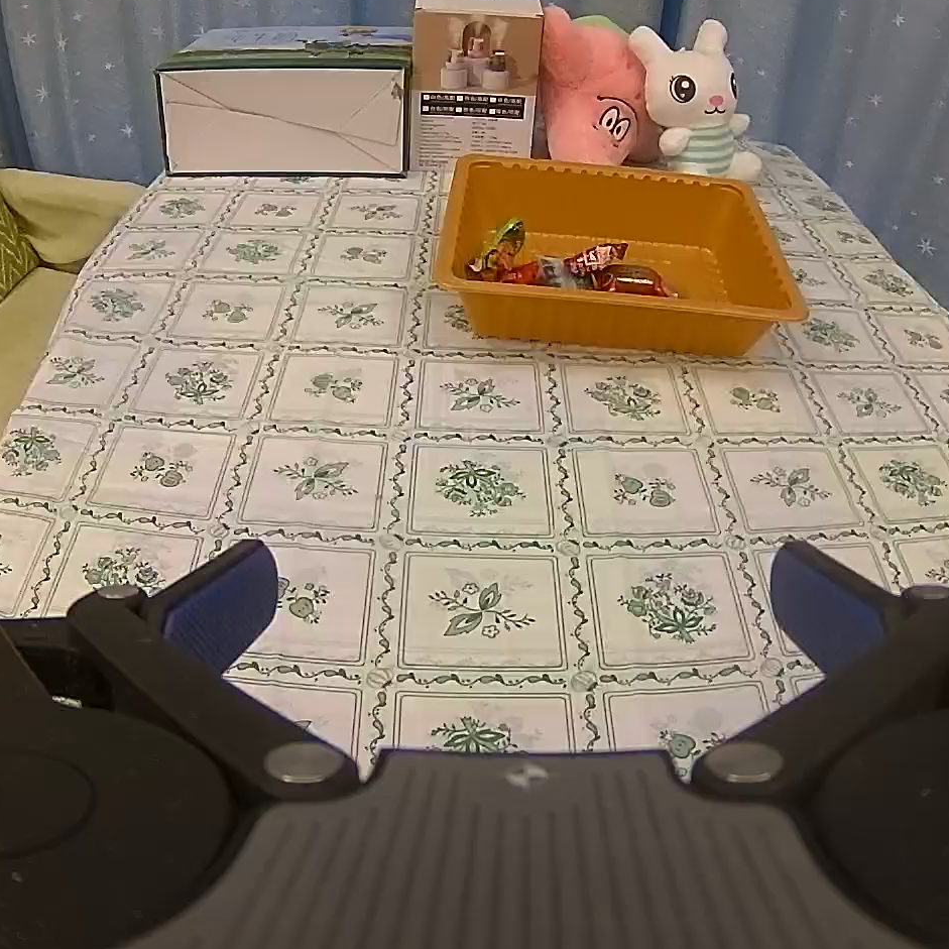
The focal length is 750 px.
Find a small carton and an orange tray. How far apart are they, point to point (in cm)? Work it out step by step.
Small carton: pixel (474, 79), depth ≈ 74.2 cm
Orange tray: pixel (704, 234), depth ≈ 68.8 cm
Offset across the image ≈ 28.1 cm
Depth offset = 74.2 - 68.8 = 5.4 cm
Distance = √(offset across the image² + depth offset²) = √(28.1² + 5.4²) = 28.6 cm
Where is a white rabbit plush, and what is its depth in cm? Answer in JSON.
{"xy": [687, 88], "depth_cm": 74.1}
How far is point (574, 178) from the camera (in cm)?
66.4
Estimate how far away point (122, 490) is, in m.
0.413
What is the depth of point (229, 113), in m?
0.717
